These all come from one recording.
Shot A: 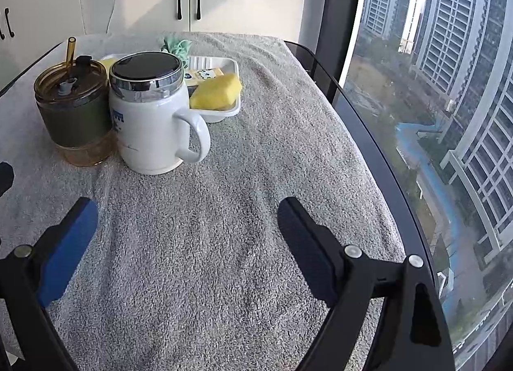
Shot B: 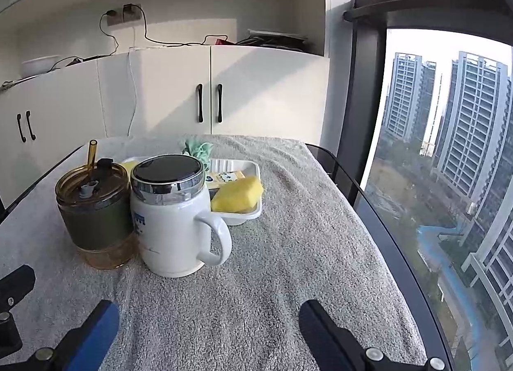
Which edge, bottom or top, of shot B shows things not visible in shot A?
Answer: top
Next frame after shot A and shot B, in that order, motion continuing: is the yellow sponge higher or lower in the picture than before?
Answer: lower
